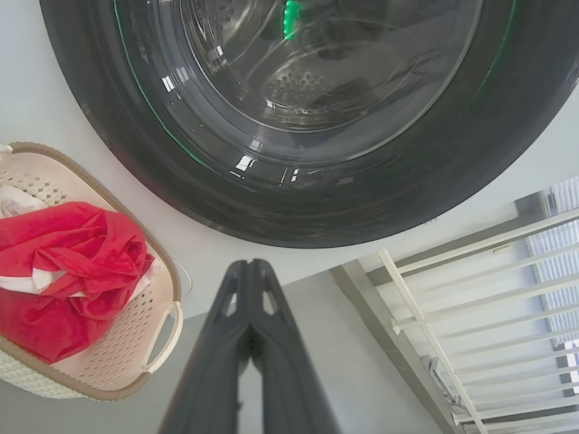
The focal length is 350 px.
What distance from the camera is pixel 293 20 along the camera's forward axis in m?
0.390

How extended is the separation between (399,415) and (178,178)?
1.742 m

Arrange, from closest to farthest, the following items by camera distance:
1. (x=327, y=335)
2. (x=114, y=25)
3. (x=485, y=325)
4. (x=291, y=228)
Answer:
(x=114, y=25)
(x=291, y=228)
(x=327, y=335)
(x=485, y=325)

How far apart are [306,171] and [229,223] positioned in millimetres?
116

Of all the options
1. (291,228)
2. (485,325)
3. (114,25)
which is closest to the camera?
(114,25)

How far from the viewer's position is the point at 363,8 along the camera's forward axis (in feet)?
1.209

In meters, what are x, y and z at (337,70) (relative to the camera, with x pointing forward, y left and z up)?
(0.404, -0.054, 0.163)

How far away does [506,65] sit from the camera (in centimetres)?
33.7

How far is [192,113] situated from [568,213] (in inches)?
64.20

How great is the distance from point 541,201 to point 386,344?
3.134ft

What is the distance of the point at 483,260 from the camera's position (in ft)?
5.607

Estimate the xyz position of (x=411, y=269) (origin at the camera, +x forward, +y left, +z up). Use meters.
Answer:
(1.795, -0.607, -0.268)

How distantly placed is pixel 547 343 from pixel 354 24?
205.3 cm

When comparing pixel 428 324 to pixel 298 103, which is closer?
pixel 298 103

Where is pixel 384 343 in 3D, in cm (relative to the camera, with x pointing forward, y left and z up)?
(183.8, -49.6, -66.7)

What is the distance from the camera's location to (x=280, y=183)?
424 millimetres

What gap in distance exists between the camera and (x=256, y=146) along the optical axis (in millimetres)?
446

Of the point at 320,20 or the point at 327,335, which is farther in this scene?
the point at 327,335

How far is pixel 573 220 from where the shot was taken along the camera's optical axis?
150.2cm

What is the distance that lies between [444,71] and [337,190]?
0.515 ft

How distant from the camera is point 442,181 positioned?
0.389 m

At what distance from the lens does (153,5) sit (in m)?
0.357

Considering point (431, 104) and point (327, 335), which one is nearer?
point (431, 104)
